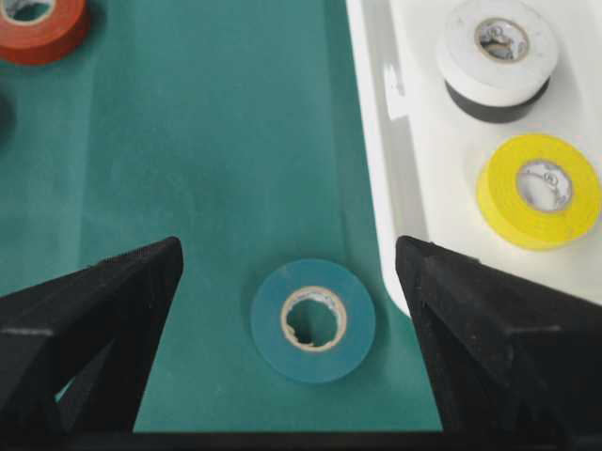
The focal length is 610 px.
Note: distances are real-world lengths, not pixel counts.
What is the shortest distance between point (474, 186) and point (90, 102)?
10.03 inches

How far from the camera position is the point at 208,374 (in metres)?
0.34

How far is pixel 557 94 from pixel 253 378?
286 mm

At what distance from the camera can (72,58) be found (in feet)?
1.33

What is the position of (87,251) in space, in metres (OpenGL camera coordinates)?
(-0.123, -0.010, -0.361)

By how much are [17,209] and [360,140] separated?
21.8cm

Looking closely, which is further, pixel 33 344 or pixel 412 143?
pixel 412 143

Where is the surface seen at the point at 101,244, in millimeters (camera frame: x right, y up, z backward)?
(-116, -6, -363)

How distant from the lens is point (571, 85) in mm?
431

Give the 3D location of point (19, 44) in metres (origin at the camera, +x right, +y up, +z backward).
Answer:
(-0.176, 0.120, -0.387)

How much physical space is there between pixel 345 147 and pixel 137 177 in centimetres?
13.4

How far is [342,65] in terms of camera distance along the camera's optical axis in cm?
42.3

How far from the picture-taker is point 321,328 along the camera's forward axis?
1.162 ft

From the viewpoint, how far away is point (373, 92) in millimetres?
370

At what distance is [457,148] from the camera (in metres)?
0.41

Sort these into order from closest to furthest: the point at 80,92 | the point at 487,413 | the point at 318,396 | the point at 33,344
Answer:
the point at 33,344, the point at 487,413, the point at 318,396, the point at 80,92

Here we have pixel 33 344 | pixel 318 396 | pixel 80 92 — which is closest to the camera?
pixel 33 344

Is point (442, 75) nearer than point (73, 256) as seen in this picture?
No

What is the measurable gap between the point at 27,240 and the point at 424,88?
0.900ft

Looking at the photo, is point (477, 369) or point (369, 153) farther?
point (369, 153)

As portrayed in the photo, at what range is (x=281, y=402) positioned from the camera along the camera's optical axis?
340 millimetres

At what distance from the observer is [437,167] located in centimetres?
40.0

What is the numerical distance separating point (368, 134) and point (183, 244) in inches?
5.04
